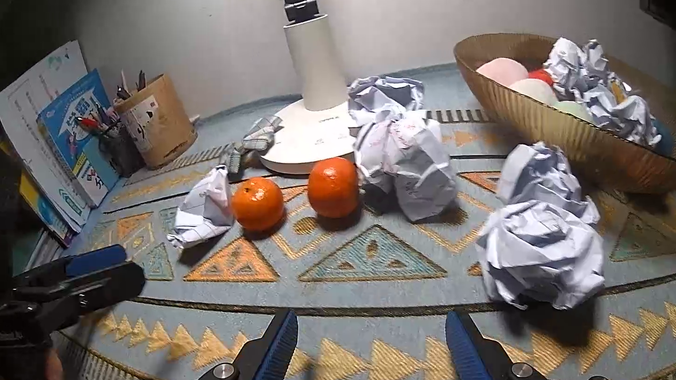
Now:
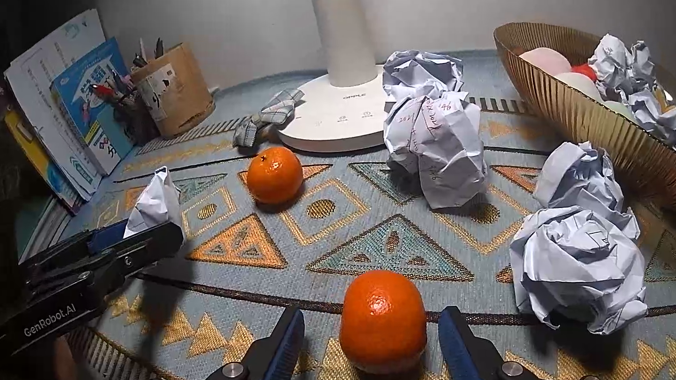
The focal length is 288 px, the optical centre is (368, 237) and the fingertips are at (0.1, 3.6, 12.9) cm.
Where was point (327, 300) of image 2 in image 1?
[318, 305]
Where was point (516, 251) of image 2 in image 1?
[482, 245]
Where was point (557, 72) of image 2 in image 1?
[513, 81]
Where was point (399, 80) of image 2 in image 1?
[362, 105]
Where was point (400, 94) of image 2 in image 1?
[362, 119]
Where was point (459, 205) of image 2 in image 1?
[436, 214]
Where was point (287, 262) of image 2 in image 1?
[279, 275]
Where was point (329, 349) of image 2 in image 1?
[323, 348]
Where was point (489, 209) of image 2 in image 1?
[457, 212]
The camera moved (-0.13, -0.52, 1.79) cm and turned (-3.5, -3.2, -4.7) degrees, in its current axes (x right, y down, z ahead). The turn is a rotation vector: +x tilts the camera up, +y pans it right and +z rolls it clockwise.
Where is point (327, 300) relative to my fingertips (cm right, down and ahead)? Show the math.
Match in image 1: (318, 305)
Lens distortion: small
With the camera's turn undone = (318, 305) rotated by (3.5, 3.2, 4.7) degrees = (330, 283)
Parallax in y = 283 - 300 = -17 px
Pixels from centre = 283 - 237 = 46 px
Depth = (focal length · move down - pixels from centre · move ahead) / parallax = (288 · (-0.52) - 46 · 1.79) / (-17) = (-149.76 - 82.34) / (-17) = -232.1 / (-17) = 13.7 cm
Right of the camera = (x - centre x) · depth / focal length = (327 - 368) · 13.7 / 288 = -2.0 cm
Down from the camera = (y - centre y) · depth / focal length = (300 - 237) · 13.7 / 288 = 3.0 cm
From the fingertips = (right, down, depth) - fingertips = (-2.0, 3.0, 13.7) - (0.1, 3.6, 12.9) = (-2.1, -0.6, 0.8) cm
Would the fingertips close on that exact spot? maybe
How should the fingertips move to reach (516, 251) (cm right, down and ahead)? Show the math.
Match in image 1: (482, 245)
Lens distortion: too large to triangulate
Estimated depth ≈ 11.7 cm
Right of the camera ≈ 6.7 cm
Down from the camera ≈ 0.6 cm
From the fingertips = (right, down, depth) - fingertips = (6.7, 0.6, 11.7) - (0.1, 3.6, 12.9) = (6.6, -3.0, -1.2) cm
Would the fingertips close on that exact spot? no
